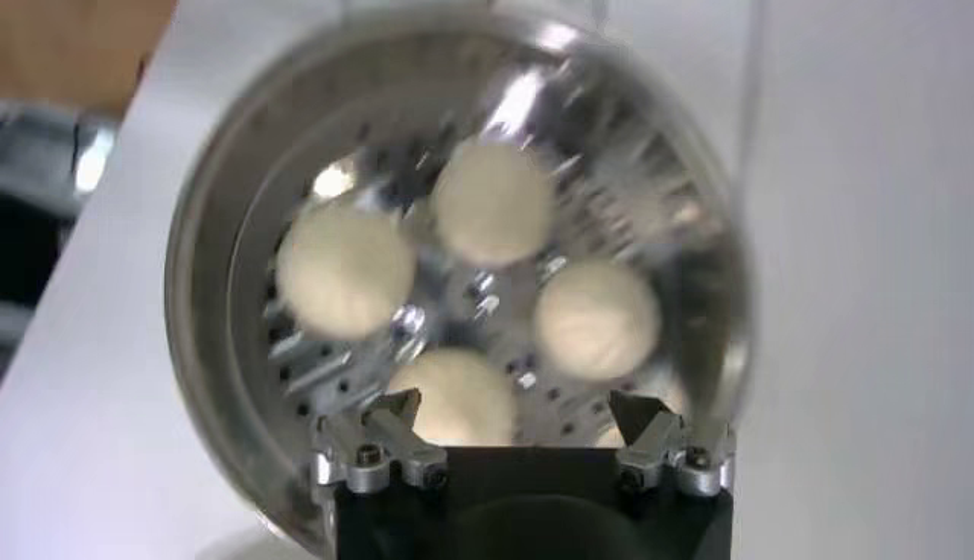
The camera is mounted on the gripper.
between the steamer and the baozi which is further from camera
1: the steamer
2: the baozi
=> 2
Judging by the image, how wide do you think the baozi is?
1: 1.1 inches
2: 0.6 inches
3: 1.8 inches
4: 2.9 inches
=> 4
